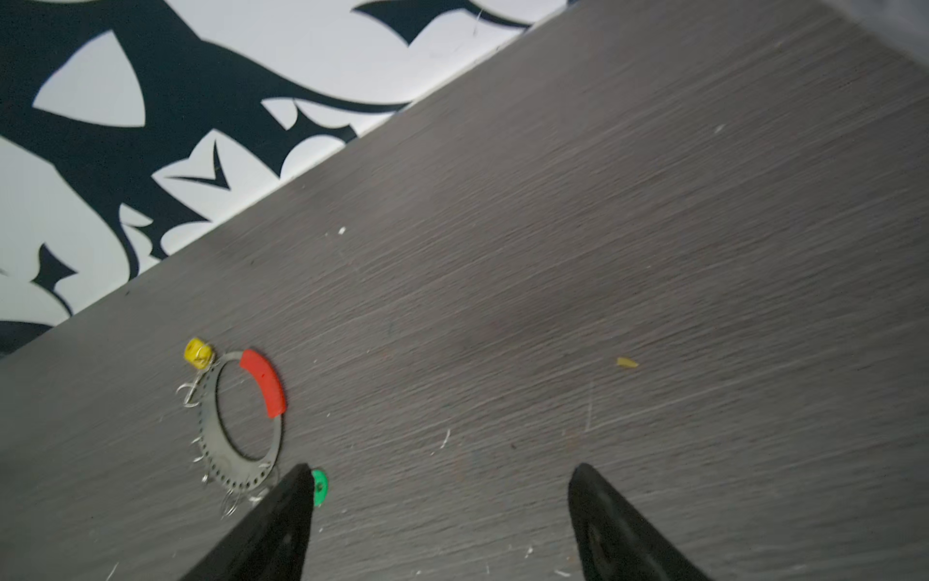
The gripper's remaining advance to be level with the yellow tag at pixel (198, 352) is 21.9 centimetres.
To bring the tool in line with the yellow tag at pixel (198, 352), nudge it left.
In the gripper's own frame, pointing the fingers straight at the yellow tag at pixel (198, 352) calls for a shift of 25.2 centimetres left and 11.6 centimetres down.
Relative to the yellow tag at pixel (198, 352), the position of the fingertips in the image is lower.
